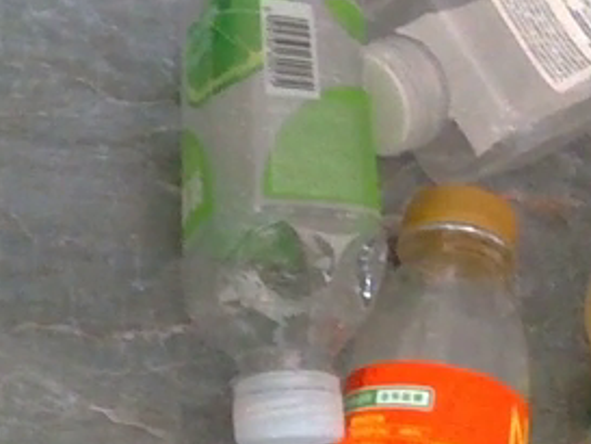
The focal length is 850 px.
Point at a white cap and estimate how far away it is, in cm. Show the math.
Pixel: (286, 408)
Edges: (234, 410), (343, 410)
Size in pixels = 343 - 234 = 109 px
Actual size ≈ 3.1 cm
Distance = focal length × actual size / size in pixels = 850 × 3.1 / 109 = 24.2 cm
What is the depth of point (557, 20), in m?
0.324
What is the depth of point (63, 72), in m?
0.291
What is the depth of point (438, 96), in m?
0.296
